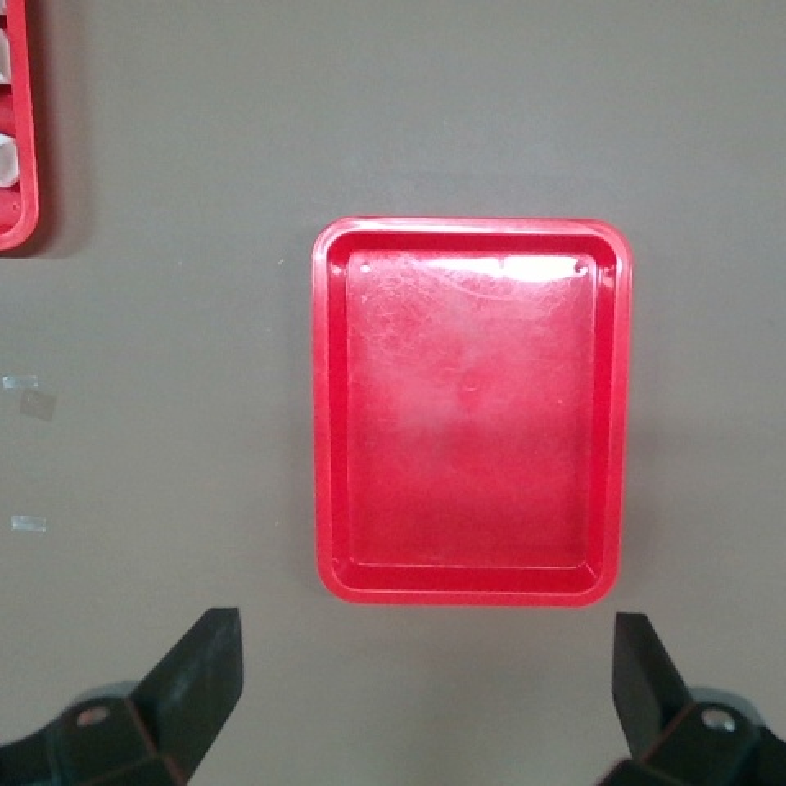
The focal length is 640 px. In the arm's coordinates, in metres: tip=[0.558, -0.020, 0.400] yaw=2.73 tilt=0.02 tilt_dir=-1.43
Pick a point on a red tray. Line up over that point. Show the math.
Red tray: pixel (469, 339)
Where the gripper would land: (465, 419)
Gap right in the image ≈ 0.005 m
Gap up in the image ≈ 0.071 m
Image right, in the arm's axes = (cos(yaw), sin(yaw)) = (cos(2.73), sin(2.73)) = (-0.916, 0.400)
Image up, in the arm's axes = (-sin(yaw), cos(yaw)) = (-0.400, -0.916)
Move = gap right · image right + gap up · image up = 0.005 · (-0.916, 0.400) + 0.071 · (-0.400, -0.916) = (-0.033, -0.063) m
Target = tip + move = (0.558, -0.020) + (-0.033, -0.063) = (0.525, -0.083) m
Distance to move = √((-0.033)² + (-0.063)²) = 0.071 m
Lined up to begin with (within 0.02 m)? 0.071 ≥ 0.02, so no
